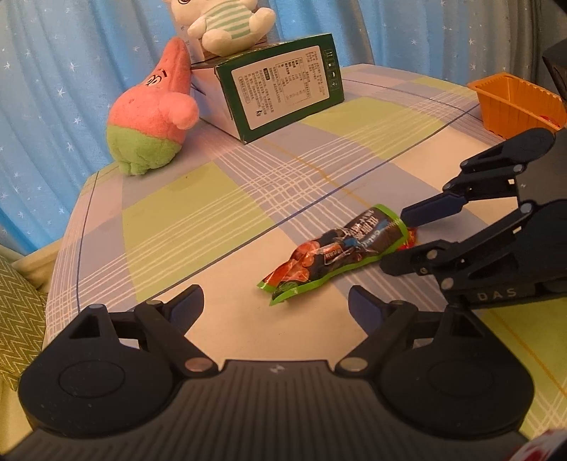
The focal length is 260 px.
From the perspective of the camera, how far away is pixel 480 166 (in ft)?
0.474

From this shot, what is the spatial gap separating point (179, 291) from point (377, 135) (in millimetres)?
291

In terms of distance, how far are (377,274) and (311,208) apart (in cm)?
9.1

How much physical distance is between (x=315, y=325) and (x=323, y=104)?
35.2 centimetres

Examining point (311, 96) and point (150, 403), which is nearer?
point (150, 403)

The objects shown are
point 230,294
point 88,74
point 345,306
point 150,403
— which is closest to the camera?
point 150,403

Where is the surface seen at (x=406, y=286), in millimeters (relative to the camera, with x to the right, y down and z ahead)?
(91, 43, 165)

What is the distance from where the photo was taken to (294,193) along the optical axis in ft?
0.859

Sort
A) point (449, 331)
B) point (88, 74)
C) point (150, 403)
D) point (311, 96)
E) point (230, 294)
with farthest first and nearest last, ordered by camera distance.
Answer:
point (88, 74)
point (311, 96)
point (230, 294)
point (449, 331)
point (150, 403)

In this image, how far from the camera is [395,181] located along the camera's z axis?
243 millimetres

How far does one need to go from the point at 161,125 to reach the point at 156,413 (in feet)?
1.214

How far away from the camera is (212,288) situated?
201mm

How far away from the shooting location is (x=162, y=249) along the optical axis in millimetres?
247

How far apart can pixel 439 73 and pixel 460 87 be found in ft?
1.643

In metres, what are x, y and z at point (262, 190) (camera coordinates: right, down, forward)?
(-0.014, -0.035, 0.276)

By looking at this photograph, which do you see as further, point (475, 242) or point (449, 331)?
point (475, 242)

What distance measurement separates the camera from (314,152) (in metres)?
0.308

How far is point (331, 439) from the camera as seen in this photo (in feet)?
0.121

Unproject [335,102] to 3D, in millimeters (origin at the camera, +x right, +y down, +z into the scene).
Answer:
(98, -203, 403)

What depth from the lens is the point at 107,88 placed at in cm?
52.2

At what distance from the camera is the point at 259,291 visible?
7.53 inches

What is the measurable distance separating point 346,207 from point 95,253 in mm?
292
